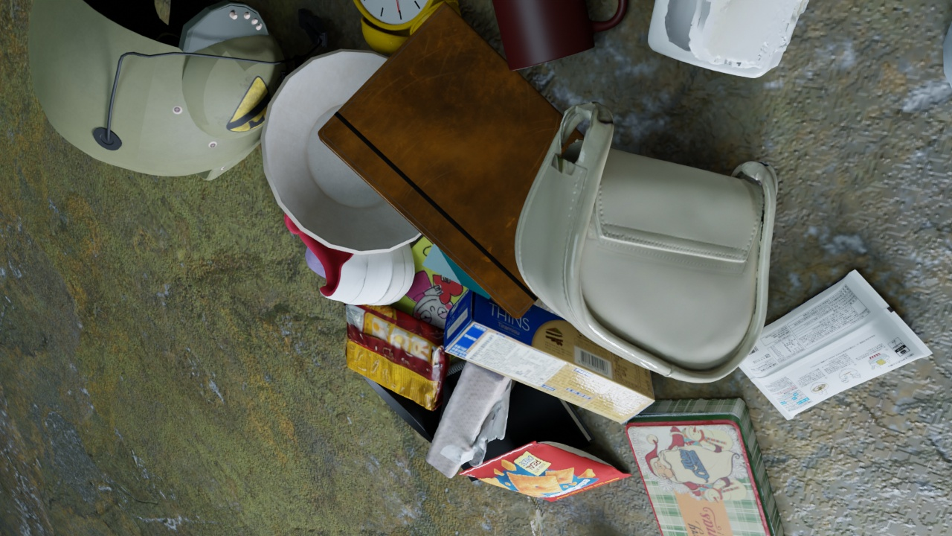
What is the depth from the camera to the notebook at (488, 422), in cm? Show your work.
Edge pixels: (431, 440), (589, 440)
Physical span across the view ≈ 19.0 cm
Apparent span = 589 - 431 = 158 px
Focal length ≈ 680 px
Depth = focal length × physical span / apparent span = 680 × 19.0 / 158 = 81.8 cm
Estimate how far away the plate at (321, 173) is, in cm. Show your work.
Edge pixels: (343, 50), (343, 251)
Physical span across the view ≈ 19.0 cm
Apparent span = 251 - 50 = 201 px
Depth = focal length × physical span / apparent span = 680 × 19.0 / 201 = 64.3 cm
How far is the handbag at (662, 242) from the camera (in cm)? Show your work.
Edge pixels: (520, 212), (768, 302)
Physical span across the view ≈ 20.9 cm
Apparent span = √((768 - 520)² + (302 - 212)²) = 264 px
Depth = focal length × physical span / apparent span = 680 × 20.9 / 264 = 53.8 cm
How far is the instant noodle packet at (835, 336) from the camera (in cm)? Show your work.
Edge pixels: (762, 393), (892, 310)
Physical span across the view ≈ 13.0 cm
Apparent span = √((892 - 762)² + (393 - 310)²) = 154 px
Depth = focal length × physical span / apparent span = 680 × 13.0 / 154 = 57.4 cm
